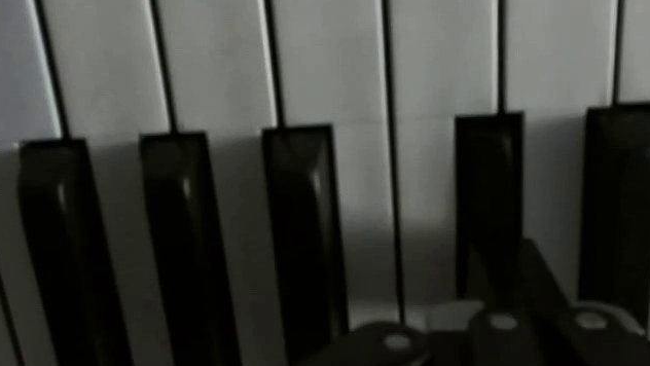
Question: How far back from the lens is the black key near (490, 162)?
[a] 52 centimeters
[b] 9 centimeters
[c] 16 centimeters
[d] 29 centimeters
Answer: c

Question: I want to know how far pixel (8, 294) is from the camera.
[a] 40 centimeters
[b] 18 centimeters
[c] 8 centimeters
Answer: b

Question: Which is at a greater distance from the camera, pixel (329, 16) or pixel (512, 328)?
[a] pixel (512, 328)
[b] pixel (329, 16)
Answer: b

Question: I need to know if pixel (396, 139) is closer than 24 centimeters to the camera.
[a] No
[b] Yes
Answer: b

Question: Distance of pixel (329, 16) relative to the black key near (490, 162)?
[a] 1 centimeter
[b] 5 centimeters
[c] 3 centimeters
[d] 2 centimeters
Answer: b

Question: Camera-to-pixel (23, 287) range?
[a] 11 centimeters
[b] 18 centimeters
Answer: b

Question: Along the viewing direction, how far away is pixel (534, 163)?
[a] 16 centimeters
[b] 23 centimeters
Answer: a

